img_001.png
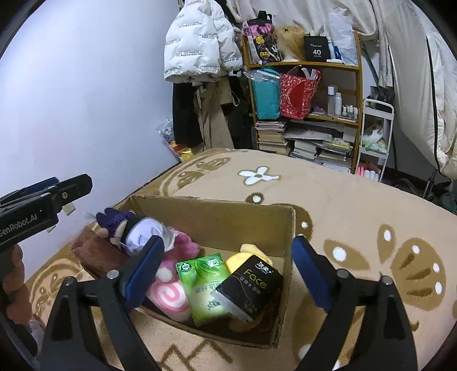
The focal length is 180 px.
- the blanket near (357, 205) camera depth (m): 0.300
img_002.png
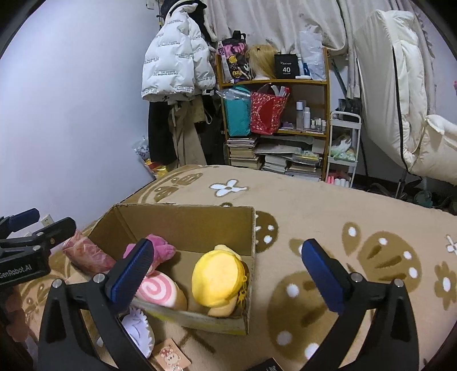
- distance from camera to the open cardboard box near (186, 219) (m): 0.257
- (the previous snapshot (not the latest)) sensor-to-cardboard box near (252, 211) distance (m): 0.200
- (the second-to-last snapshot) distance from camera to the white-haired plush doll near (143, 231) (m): 0.172
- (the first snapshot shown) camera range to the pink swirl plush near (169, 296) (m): 0.171
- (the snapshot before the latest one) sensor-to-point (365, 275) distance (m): 0.182
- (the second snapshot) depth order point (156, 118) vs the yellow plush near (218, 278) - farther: point (156, 118)
